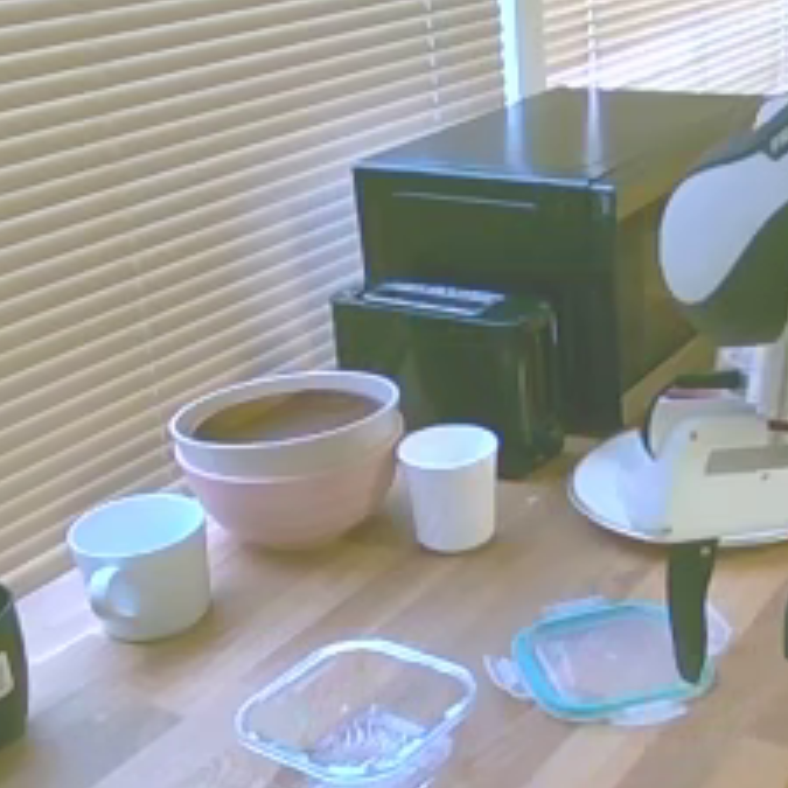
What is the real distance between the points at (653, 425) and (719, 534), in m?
0.082
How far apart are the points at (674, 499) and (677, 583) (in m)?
0.075
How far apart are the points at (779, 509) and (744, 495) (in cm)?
3.2
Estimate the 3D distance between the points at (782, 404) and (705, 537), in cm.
8.8
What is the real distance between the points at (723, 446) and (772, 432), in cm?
3.5
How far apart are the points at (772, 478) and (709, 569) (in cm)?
6.5
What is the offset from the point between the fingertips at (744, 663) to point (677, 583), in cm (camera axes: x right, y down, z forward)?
-4.7, -5.3, -4.4
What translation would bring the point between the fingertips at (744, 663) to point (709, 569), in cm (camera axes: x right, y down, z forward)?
-3.0, -6.2, -5.8
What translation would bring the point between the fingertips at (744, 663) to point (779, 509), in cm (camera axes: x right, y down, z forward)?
1.3, -9.8, -4.9
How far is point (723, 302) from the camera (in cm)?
65.7
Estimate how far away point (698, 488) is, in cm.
78.7
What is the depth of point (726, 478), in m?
0.798
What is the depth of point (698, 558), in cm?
81.3
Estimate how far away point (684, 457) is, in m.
0.774
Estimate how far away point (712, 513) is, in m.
0.799
